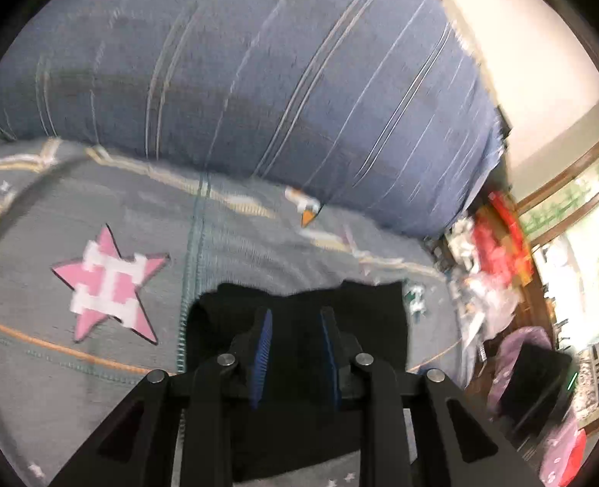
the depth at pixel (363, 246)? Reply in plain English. The image puts pixel (363, 246) at a depth of 38.1 cm.
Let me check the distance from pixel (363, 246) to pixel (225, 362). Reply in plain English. In the real scene, pixel (363, 246) and pixel (225, 362) are separated by 33.6 cm, point to point.
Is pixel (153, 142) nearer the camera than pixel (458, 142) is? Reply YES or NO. YES.
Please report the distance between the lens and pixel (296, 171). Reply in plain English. In camera coordinates, pixel (296, 171) has a depth of 33.2 cm.
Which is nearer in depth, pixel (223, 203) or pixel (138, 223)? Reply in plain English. Comparing pixel (223, 203) and pixel (138, 223), the smaller distance from the camera belongs to pixel (138, 223).
